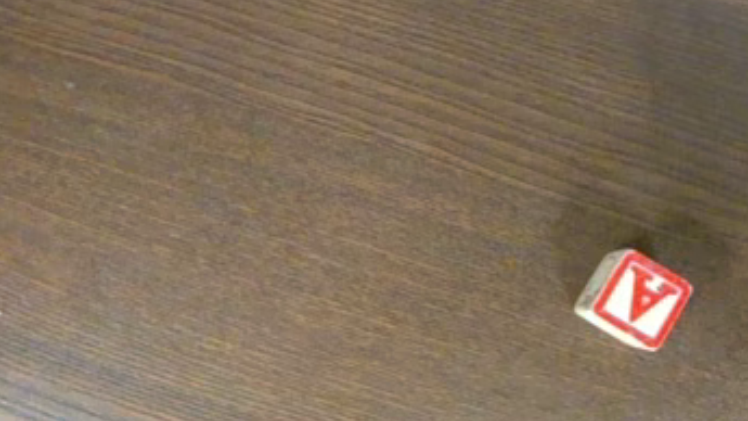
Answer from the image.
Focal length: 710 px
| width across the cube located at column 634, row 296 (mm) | 35 |
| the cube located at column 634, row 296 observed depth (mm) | 271 |
